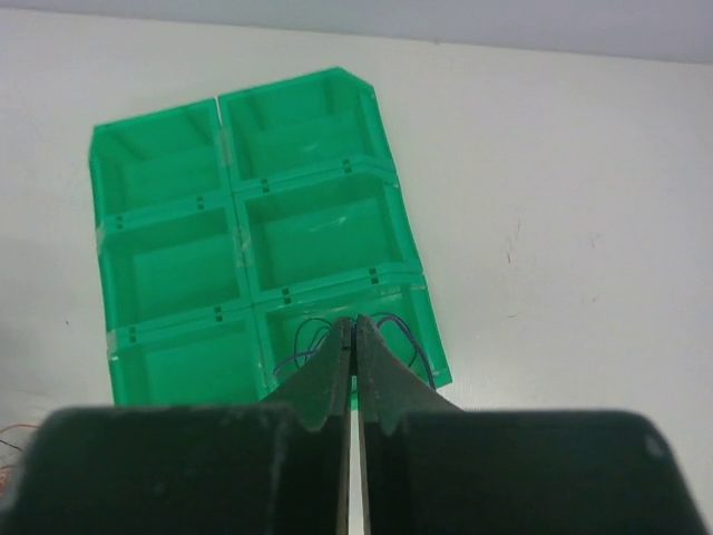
Input: How far from the camera would you say the spot at (256, 323) is?
Output: 42.8 centimetres
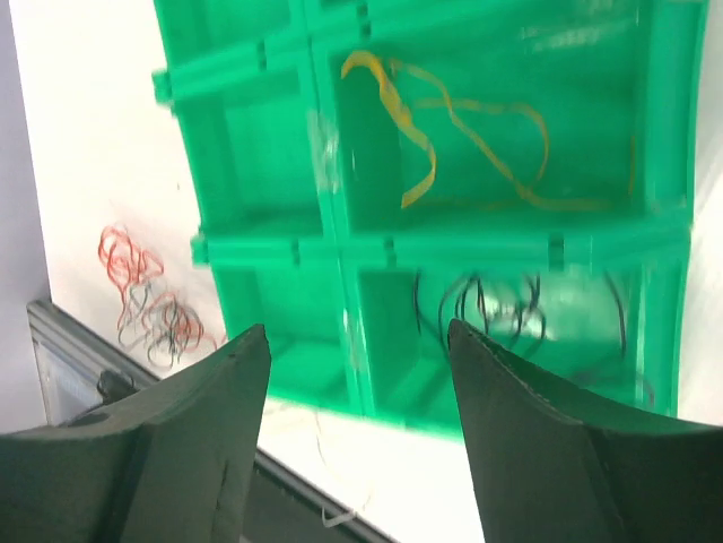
Input: How far from the camera would you say the spot at (551, 40) is?
Output: 24.5 centimetres
